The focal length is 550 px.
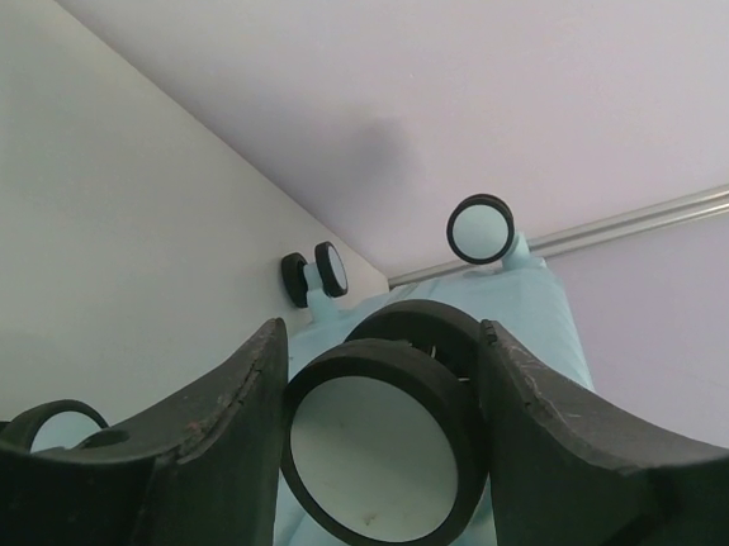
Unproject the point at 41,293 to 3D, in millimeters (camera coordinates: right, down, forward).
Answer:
(-160, 10, 277)

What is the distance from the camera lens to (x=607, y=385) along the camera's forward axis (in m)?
0.737

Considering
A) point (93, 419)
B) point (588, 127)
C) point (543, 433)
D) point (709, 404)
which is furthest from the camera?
point (709, 404)

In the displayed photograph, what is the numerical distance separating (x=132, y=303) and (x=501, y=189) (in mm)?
424

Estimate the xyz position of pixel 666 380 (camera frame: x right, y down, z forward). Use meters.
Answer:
(0.406, 0.145, 0.710)

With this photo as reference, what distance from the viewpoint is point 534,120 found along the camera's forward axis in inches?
19.86

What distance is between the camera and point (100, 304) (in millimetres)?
310

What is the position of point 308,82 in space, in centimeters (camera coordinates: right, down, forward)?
(-4.3, -14.9, 42.8)

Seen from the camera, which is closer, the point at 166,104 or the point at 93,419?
the point at 93,419

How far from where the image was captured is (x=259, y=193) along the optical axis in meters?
0.518

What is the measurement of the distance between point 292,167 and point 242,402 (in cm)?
45.2

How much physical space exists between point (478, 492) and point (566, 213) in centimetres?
63.6

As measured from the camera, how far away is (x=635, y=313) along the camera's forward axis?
74.9 cm

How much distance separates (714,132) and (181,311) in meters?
0.560

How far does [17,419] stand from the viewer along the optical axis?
21.7 cm

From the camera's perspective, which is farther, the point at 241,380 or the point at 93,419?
the point at 93,419

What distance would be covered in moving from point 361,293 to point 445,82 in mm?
317

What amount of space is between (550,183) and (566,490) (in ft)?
1.932

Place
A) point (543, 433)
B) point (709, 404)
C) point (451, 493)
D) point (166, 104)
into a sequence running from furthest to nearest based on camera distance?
point (709, 404) → point (166, 104) → point (451, 493) → point (543, 433)

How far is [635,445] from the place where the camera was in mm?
65

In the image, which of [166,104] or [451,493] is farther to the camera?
[166,104]

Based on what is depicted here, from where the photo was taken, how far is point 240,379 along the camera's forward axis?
4.10 inches

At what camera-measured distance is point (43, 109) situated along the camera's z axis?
1.006 ft
